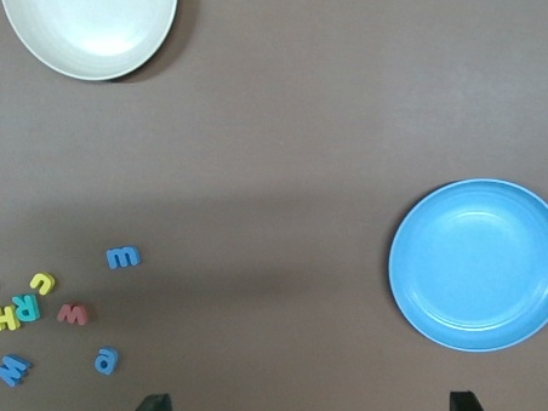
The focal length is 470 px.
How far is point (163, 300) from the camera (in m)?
0.579
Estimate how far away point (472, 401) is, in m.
0.138
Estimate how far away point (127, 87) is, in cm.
53.7
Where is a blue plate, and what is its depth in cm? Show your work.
Position in the image: (479, 257)
Endpoints: (480, 180), (480, 350)
Apparent span = 350 - 180 = 170 px
Real span: about 19.5 cm
Distance from the camera = focal length * real span / apparent span = 470 * 19.5 / 170 = 53.9 cm
